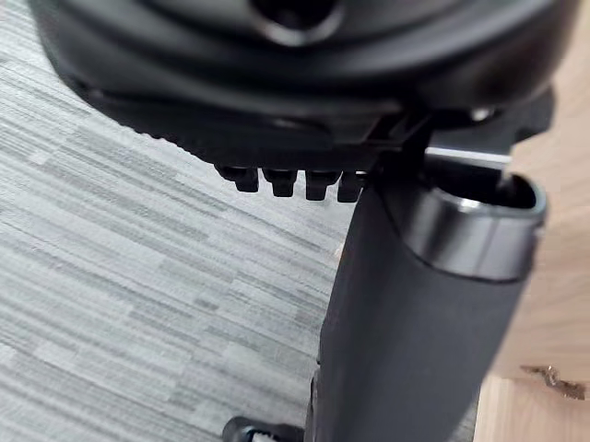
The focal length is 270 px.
A string stretched from the spot at (338, 59) to the spot at (140, 412) would measure 24.3 inches.
A string stretched from the spot at (78, 178) to the spot at (265, 371) would measure 21.9 inches.
A string stretched from the spot at (380, 203) to the spot at (9, 76) would measure 38.7 inches.
